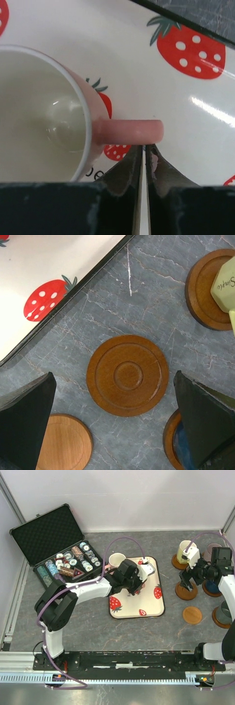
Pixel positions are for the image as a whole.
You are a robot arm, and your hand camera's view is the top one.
left/right shift for the pink mug at x=9, y=123 ... left: 93 mm
TCP to the pink mug at x=9, y=123 along tool axis ... 10 mm
